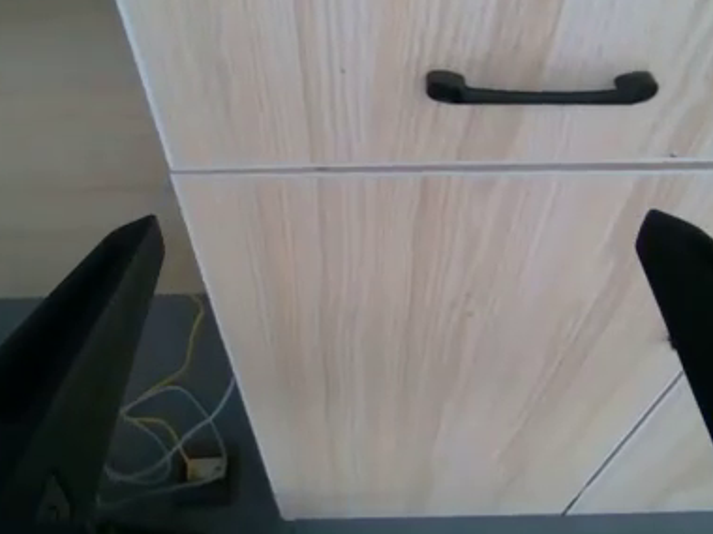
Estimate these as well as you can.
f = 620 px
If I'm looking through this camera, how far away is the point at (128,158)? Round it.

110 cm

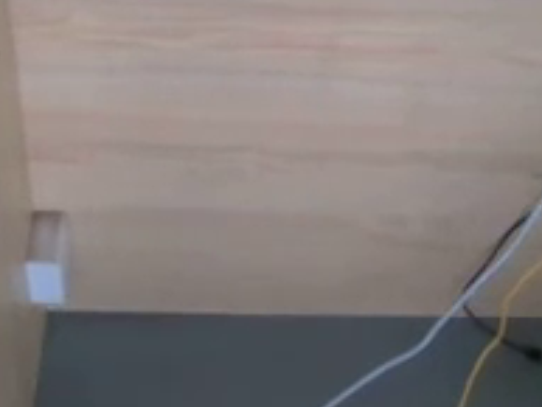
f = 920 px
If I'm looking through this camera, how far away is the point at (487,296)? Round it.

133 cm

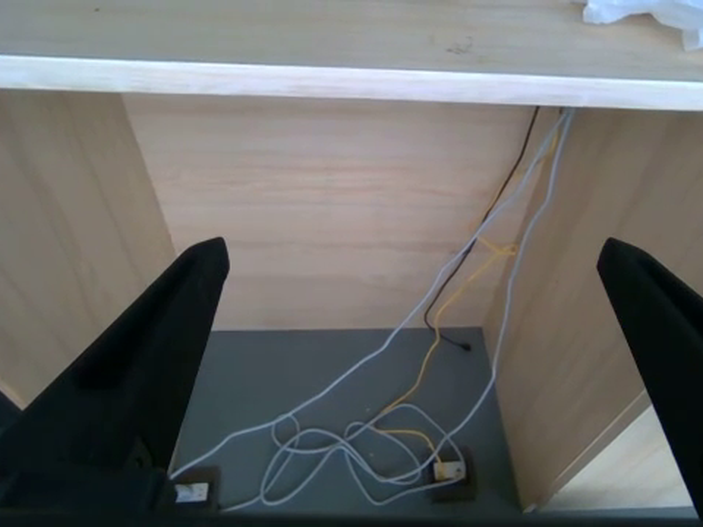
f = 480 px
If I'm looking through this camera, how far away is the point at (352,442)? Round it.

112 cm

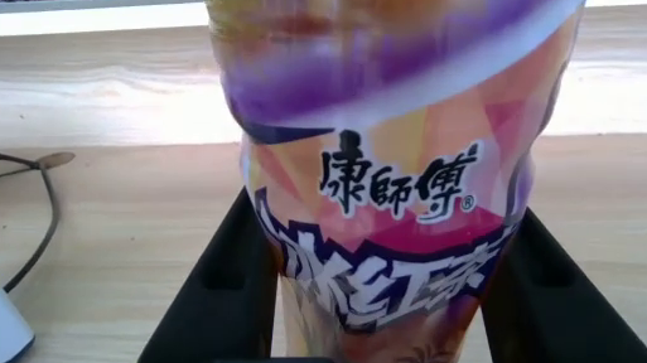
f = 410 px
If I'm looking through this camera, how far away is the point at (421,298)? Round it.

8 cm

